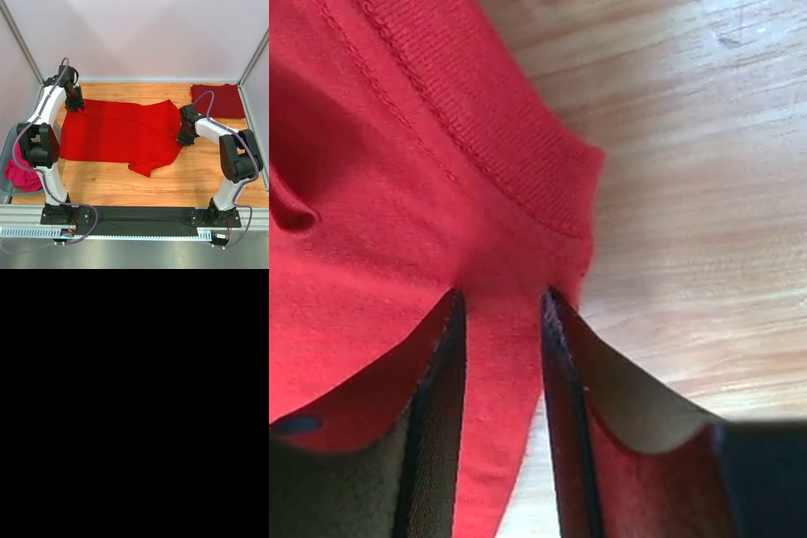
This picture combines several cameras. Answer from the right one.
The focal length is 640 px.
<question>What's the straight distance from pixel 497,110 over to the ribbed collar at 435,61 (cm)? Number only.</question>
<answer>1.5</answer>
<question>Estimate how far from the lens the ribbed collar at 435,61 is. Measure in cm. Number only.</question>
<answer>11.8</answer>
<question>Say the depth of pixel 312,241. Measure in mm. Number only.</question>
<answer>142</answer>
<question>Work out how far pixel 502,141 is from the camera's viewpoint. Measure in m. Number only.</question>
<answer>0.126</answer>
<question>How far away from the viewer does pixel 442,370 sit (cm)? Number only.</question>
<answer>10.2</answer>
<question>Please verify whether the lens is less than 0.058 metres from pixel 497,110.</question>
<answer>no</answer>
